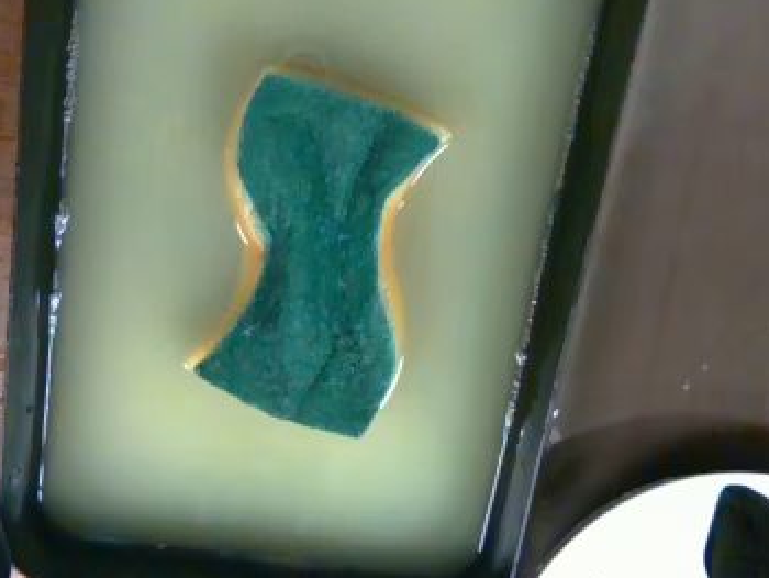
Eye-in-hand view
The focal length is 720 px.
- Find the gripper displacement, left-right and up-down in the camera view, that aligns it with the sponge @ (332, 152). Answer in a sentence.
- Move 0.4 inches left and 0.0 inches up to align with the sponge.
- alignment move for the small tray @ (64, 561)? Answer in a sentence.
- The offset is 4.9 inches left and 6.5 inches down.
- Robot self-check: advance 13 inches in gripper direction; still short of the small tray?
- no
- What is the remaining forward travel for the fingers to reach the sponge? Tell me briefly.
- 6.9 inches.
